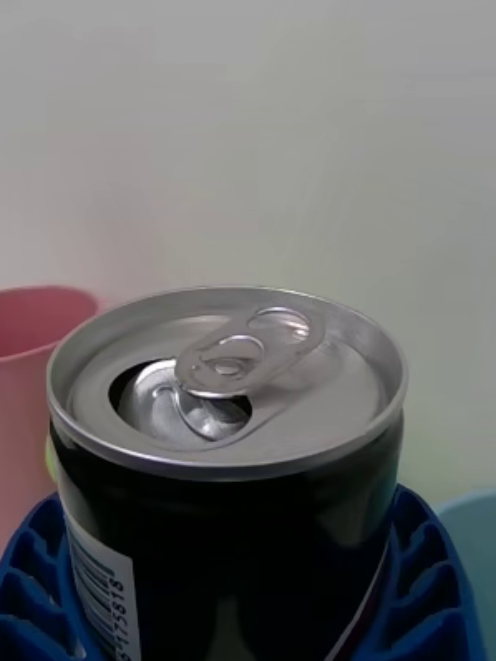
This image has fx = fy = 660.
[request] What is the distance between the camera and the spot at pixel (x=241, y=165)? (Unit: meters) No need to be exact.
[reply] Around 0.44 meters.
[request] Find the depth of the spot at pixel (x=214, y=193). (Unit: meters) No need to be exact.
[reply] 0.47 meters.
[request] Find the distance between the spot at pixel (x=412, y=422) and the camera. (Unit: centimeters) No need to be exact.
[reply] 42 centimeters or so.
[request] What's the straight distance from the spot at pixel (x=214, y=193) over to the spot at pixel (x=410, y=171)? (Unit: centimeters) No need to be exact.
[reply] My estimate is 16 centimeters.
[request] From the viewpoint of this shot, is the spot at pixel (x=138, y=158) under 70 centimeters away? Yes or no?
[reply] Yes
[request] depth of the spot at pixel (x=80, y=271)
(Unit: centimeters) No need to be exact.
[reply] Roughly 63 centimeters from the viewpoint.
